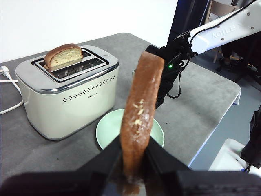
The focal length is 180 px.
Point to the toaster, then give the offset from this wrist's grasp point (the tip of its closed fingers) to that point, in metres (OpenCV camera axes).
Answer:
(66, 98), offset (-0.153, -0.026, 0.288)

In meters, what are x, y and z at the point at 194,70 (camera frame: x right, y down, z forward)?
(0.317, -0.144, 0.960)

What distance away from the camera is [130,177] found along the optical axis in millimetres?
101

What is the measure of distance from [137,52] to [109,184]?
1.001m

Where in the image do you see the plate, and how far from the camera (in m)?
(106, 130), 0.551 m

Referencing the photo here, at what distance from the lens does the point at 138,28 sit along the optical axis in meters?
1.408

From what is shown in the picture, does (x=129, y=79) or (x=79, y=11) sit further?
(x=79, y=11)

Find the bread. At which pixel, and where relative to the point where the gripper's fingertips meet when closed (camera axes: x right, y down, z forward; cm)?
[139, 118], offset (0.3, -1.7, -3.9)

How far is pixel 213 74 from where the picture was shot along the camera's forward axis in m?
0.954

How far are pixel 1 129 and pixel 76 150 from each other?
216 millimetres

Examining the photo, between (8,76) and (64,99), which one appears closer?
(64,99)

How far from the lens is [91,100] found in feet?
1.630

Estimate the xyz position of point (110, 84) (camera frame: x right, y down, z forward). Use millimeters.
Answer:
(-67, -39, 531)

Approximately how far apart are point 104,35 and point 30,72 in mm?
808

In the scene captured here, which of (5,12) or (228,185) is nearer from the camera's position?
(228,185)

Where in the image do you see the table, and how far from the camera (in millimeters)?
[195, 94], 791 millimeters

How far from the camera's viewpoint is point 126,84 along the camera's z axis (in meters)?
0.767

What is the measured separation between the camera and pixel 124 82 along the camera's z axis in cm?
77.9

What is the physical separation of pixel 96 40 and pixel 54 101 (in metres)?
0.763

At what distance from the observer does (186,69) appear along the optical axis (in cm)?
95.4

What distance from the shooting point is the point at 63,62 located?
46.8cm
